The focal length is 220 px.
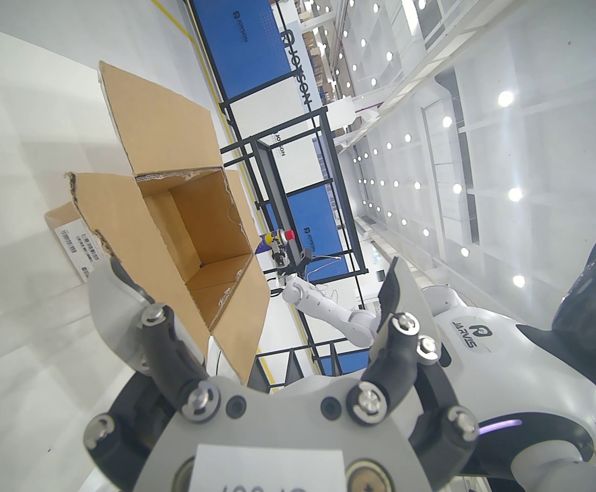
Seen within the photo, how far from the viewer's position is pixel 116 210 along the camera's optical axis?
18.9 cm

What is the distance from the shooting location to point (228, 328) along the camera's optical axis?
1.211ft

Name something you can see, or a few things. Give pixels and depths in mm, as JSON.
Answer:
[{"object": "box", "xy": [186, 225], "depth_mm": 580}]

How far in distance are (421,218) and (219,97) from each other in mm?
5022

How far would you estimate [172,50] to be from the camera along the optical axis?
2.06 metres

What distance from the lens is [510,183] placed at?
3522 millimetres

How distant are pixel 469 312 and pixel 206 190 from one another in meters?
0.65

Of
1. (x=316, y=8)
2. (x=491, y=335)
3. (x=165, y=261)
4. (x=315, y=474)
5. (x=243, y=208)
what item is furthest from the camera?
(x=316, y=8)

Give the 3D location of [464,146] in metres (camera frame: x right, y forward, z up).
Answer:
(3.454, 4.086, 1.980)

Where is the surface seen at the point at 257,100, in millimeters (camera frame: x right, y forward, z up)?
(-363, 2878, 1963)

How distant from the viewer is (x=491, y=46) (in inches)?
117.51

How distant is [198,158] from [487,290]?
590.2 cm

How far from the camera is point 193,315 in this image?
27.9 cm

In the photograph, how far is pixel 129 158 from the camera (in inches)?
9.78

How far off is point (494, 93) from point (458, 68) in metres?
0.81

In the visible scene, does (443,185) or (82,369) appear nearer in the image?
(82,369)

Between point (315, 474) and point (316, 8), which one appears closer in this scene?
point (315, 474)

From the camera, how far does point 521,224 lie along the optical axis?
354.8 cm
